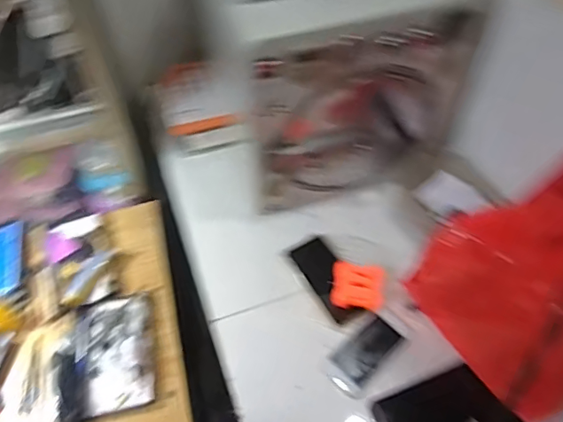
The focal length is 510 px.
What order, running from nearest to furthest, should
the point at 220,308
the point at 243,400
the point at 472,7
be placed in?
the point at 472,7 → the point at 243,400 → the point at 220,308

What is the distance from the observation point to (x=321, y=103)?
2.382ft

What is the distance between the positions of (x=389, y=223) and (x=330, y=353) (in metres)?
0.250

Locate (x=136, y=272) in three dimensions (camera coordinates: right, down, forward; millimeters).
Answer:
(-259, 109, 929)

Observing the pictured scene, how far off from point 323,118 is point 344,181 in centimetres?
15.1

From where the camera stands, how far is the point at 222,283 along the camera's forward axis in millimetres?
843

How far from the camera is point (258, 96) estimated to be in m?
0.682

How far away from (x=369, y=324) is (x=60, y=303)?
509 millimetres

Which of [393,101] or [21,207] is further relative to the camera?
[21,207]

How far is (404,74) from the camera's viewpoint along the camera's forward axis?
2.355 feet

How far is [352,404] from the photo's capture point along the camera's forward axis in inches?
28.48

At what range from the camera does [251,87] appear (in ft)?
2.199

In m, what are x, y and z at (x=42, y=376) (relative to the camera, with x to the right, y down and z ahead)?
(-0.374, 0.257, 0.818)

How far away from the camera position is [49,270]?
36.52 inches

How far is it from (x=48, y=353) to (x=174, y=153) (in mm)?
405

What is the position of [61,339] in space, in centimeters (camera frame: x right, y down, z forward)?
(-36.1, 20.9, 85.6)

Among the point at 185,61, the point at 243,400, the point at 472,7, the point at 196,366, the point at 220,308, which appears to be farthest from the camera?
the point at 196,366

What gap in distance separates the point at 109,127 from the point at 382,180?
0.487m

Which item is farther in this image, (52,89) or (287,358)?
(52,89)

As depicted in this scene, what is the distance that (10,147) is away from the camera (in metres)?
0.846

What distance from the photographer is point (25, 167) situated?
1.062 m

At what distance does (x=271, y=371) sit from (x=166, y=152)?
0.467 metres

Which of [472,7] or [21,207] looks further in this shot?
[21,207]
